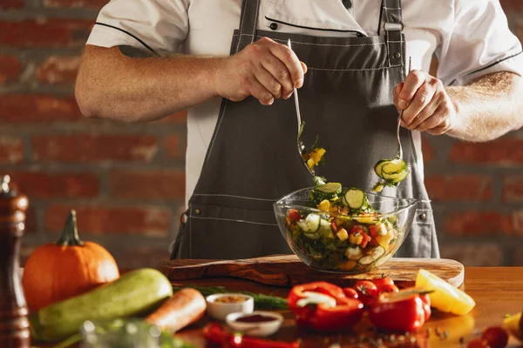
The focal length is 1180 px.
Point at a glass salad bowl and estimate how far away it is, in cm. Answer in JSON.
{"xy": [343, 226], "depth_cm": 176.1}
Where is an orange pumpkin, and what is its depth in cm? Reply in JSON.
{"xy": [65, 269], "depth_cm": 156.2}
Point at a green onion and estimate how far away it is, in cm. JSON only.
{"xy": [257, 297], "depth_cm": 164.7}
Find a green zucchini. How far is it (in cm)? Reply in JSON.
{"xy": [103, 304], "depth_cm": 148.8}
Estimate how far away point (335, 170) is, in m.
2.128
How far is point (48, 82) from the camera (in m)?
2.646
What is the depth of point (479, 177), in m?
2.709
